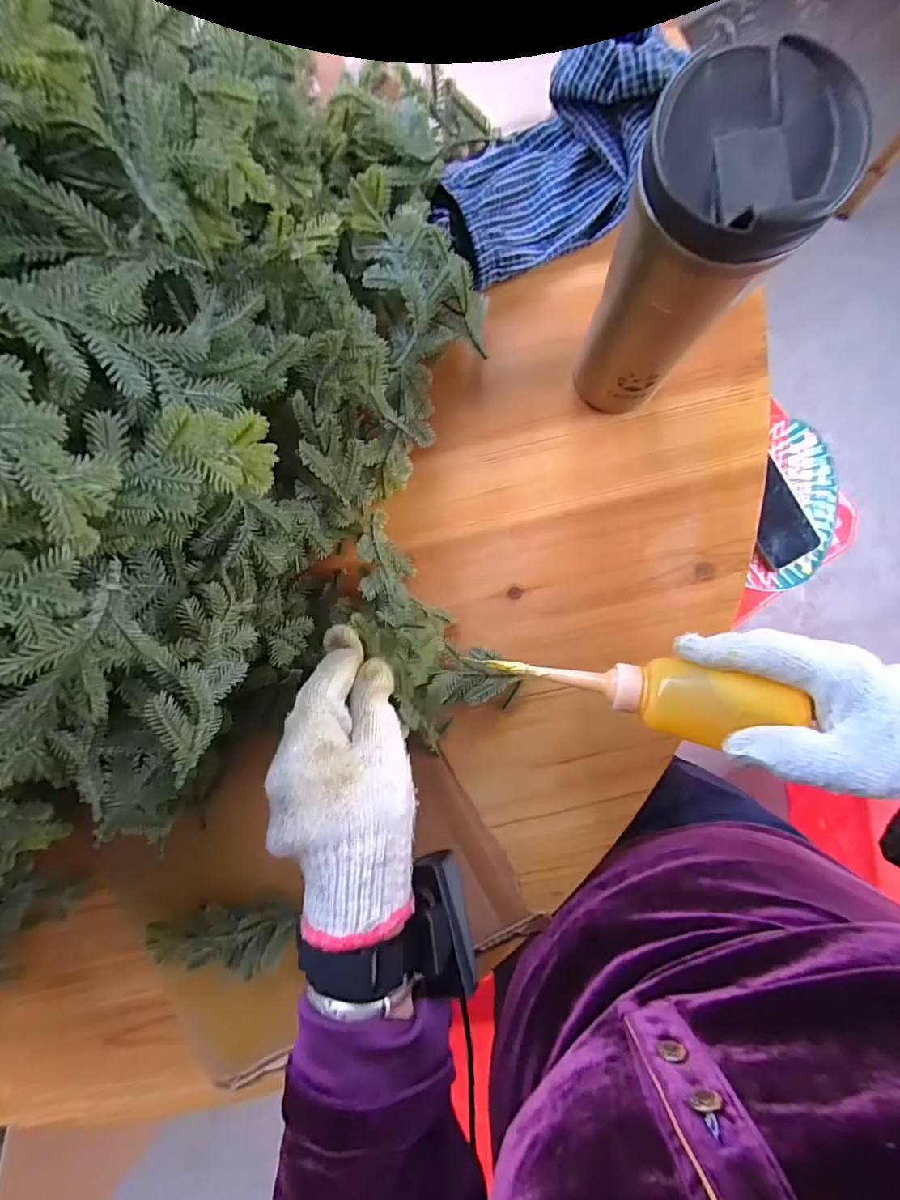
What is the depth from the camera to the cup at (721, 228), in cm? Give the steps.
Opposite edges: (865, 91), (575, 383)
Actual size across the view: about 23.8 cm
Size in pixels = sqrt((865 - 575)^2 + (383 - 91)^2) = 412 px
Focal length: about 500 px
Distance = focal length * actual size / size in pixels = 500 * 23.8 / 412 = 28.9 cm
